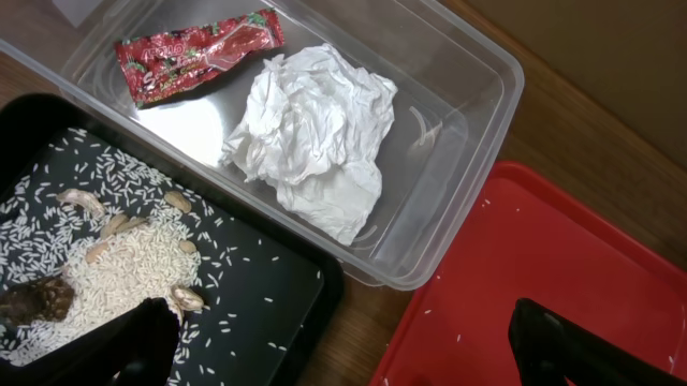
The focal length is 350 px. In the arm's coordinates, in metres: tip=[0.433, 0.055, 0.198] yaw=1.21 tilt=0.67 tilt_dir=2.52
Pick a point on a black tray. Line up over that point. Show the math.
Black tray: pixel (37, 117)
Spot straight below the gripper: (294, 278)
Gap right in the picture ≈ -0.195 m
Gap up in the picture ≈ 0.118 m
Picture right, in the arm's axes = (cos(yaw), sin(yaw)) = (cos(1.21), sin(1.21)) = (0.353, 0.936)
Picture up, in the arm's axes = (-sin(yaw), cos(yaw)) = (-0.936, 0.353)
Move = gap right × picture right + gap up × picture up = -0.195 × (0.353, 0.936) + 0.118 × (-0.936, 0.353) = (-0.179, -0.141) m
New position = tip + move = (0.433, 0.055) + (-0.179, -0.141) = (0.254, -0.086) m
Distance to move = √((-0.179)² + (-0.141)²) = 0.228 m
Lined up to begin with (within 0.02 m)? 0.228 ≥ 0.02, so no
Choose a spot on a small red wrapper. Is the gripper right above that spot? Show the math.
Small red wrapper: pixel (170, 60)
Spot straight below the gripper: (294, 278)
Gap right in the picture ≈ -0.111 m
Gap up in the picture ≈ 0.177 m
Picture right, in the arm's axes = (cos(yaw), sin(yaw)) = (cos(1.21), sin(1.21)) = (0.353, 0.936)
Picture up, in the arm's axes = (-sin(yaw), cos(yaw)) = (-0.936, 0.353)
Move = gap right × picture right + gap up × picture up = -0.111 × (0.353, 0.936) + 0.177 × (-0.936, 0.353) = (-0.205, -0.041) m
New position = tip + move = (0.433, 0.055) + (-0.205, -0.041) = (0.228, 0.014) m
Distance to move = √((-0.205)² + (-0.041)²) = 0.209 m
Lined up (within 0.02 m)? 0.209 ≥ 0.02, so no
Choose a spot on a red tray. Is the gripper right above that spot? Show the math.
Red tray: pixel (535, 250)
Spot straight below the gripper: (294, 278)
Gap right in the picture ≈ 0.233 m
Gap up in the picture ≈ 0.026 m
Picture right, in the arm's axes = (cos(yaw), sin(yaw)) = (cos(1.21), sin(1.21)) = (0.353, 0.936)
Picture up, in the arm's axes = (-sin(yaw), cos(yaw)) = (-0.936, 0.353)
Move = gap right × picture right + gap up × picture up = 0.233 × (0.353, 0.936) + 0.026 × (-0.936, 0.353) = (0.058, 0.227) m
New position = tip + move = (0.433, 0.055) + (0.058, 0.227) = (0.491, 0.282) m
Distance to move = √(0.058² + 0.227²) = 0.234 m
Lined up (within 0.02 m)? 0.234 ≥ 0.02, so no
